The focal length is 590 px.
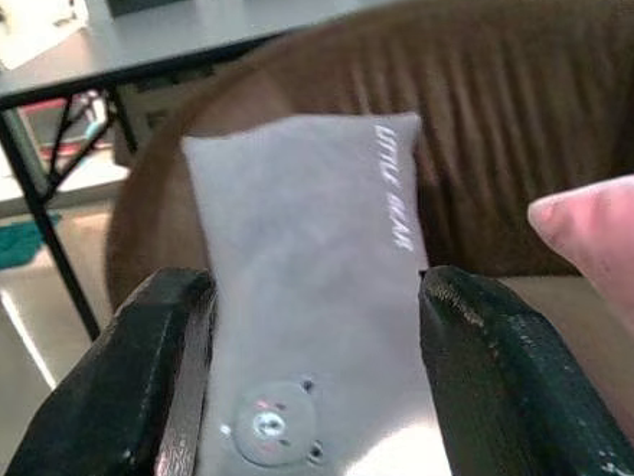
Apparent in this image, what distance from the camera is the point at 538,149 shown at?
0.746 m

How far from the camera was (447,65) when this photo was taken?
763mm

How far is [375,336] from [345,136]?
0.218 m

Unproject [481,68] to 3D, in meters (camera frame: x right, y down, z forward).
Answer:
(0.207, -0.213, 0.755)

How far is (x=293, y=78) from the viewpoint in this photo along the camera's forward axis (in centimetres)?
77.9

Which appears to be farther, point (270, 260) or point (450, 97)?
point (450, 97)

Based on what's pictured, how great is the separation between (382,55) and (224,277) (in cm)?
38.4

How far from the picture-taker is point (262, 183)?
58.6cm

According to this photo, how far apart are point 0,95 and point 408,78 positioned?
2.191 ft

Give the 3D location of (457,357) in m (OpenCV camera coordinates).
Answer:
(0.020, 0.017, 0.087)

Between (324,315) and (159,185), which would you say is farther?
(159,185)

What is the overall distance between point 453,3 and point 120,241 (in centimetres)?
52.6

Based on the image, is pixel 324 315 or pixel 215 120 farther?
pixel 215 120

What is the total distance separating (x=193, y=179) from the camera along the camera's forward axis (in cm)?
64.6

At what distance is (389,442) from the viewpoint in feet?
1.581

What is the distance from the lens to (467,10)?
30.54 inches

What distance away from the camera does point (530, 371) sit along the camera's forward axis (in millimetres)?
69

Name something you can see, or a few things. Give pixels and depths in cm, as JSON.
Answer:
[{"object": "grey pillow", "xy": [316, 305], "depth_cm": 51.7}]
